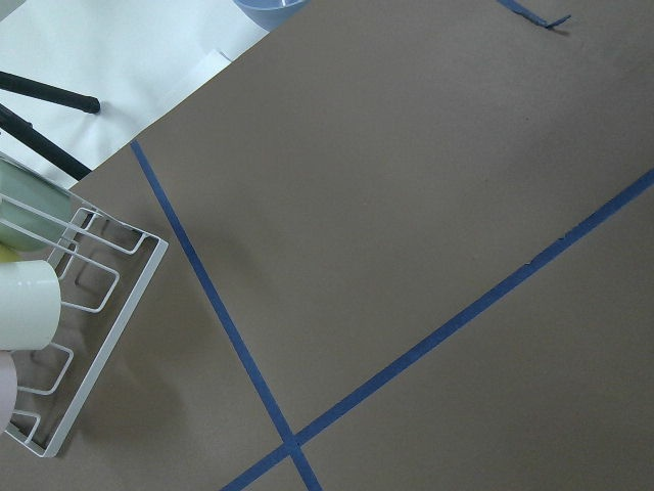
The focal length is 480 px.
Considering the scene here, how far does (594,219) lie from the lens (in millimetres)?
367

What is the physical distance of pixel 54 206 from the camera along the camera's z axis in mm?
431

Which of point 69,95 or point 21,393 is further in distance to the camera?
point 69,95

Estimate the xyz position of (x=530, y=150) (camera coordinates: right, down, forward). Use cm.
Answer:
(17.3, -8.3, 40.4)

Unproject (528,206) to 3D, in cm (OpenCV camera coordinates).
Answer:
(16.4, -3.4, 38.7)

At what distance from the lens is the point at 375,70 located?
0.488 metres

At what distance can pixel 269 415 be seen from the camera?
391mm

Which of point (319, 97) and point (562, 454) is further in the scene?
point (319, 97)

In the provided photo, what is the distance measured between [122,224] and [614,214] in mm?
459

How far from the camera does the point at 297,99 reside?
0.507 m

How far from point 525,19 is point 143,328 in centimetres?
47.3

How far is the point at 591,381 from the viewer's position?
32.8 centimetres

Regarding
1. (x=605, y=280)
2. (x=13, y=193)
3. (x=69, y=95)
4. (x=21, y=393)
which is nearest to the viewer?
(x=605, y=280)

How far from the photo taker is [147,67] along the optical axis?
2.535ft

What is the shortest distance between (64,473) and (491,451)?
14.65 inches

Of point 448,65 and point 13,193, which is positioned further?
point 448,65

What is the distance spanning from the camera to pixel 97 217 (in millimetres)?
527

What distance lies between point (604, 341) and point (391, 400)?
0.517 ft

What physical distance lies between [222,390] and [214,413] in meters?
0.020

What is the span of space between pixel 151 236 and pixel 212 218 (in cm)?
6.6

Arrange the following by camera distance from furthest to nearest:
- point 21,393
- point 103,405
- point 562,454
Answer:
1. point 21,393
2. point 103,405
3. point 562,454

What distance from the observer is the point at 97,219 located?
0.530 metres

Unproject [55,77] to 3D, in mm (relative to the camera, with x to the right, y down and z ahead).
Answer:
(-485, -305, 845)
